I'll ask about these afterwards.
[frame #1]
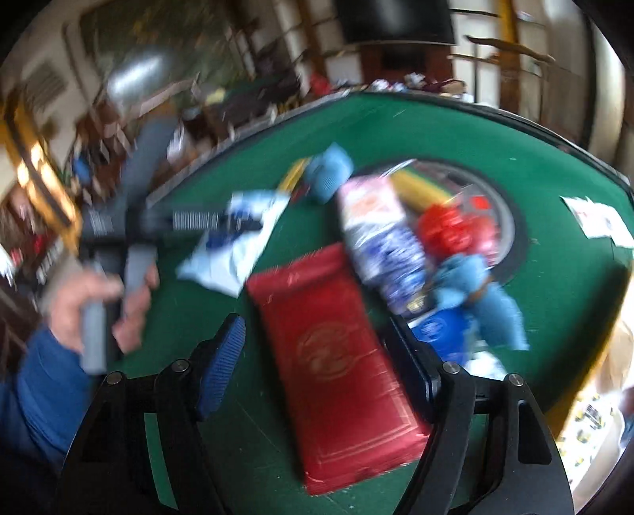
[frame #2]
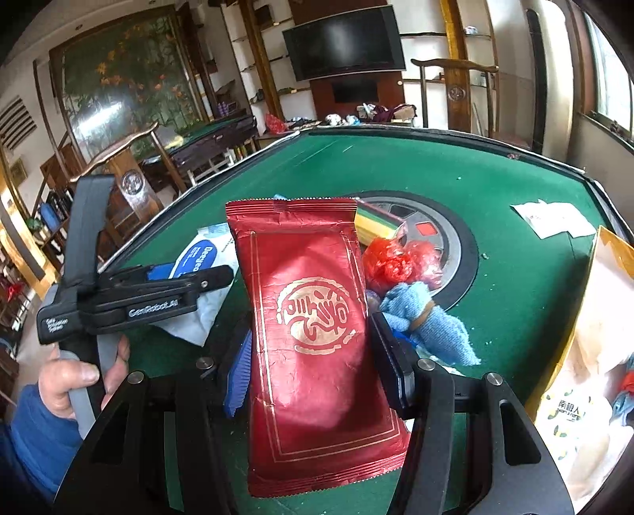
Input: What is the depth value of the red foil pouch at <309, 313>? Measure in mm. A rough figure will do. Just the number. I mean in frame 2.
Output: 110
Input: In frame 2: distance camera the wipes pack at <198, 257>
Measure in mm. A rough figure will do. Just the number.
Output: 220
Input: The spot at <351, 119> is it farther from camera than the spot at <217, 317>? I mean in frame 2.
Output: Yep.
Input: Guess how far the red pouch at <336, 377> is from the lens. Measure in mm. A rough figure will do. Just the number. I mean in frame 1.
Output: 129
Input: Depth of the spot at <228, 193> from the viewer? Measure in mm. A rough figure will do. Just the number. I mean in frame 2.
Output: 466
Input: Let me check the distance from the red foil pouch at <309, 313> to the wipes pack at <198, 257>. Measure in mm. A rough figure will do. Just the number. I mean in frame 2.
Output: 157
